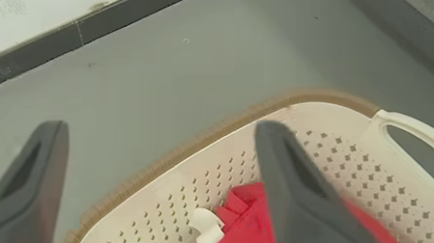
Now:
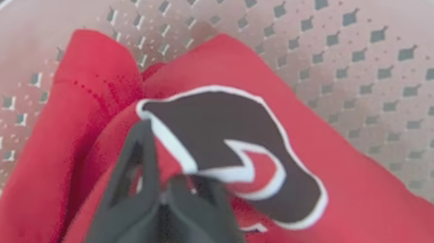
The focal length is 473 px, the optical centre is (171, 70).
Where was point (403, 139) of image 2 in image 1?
[404, 237]
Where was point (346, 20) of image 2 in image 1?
[376, 169]
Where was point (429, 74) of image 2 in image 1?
[411, 202]
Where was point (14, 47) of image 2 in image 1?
[232, 148]
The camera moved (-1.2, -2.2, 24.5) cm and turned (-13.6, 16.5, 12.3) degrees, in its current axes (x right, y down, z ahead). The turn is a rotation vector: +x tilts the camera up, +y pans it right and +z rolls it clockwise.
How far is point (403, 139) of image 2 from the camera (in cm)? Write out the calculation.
Same point in image 1: (404, 237)
Lens distortion: small
Without the rotation = (404, 237) rotated by (13.6, -16.5, -12.3) degrees = (261, 77)
Shift in x = 261 - 403 = -142 px
Pixels from centre = 261 - 171 = 90 px
Depth = (focal length × move right - pixels from centre × move ahead) / shift = (473 × (-1.2) - 90 × 24.5) / (-142) = (-567.6 - 2205) / (-142) = -2772.6 / (-142) = 19.5 cm
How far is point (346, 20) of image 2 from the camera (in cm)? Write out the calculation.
Same point in image 1: (376, 169)
Lens distortion: small
Without the rotation = (376, 169) rotated by (13.6, -16.5, -12.3) degrees = (231, 24)
Shift in x = 231 - 346 = -115 px
Pixels from centre = 231 - 171 = 60 px
Depth = (focal length × move right - pixels from centre × move ahead) / shift = (473 × (-1.2) - 60 × 24.5) / (-115) = (-567.6 - 1470) / (-115) = -2037.6 / (-115) = 17.7 cm
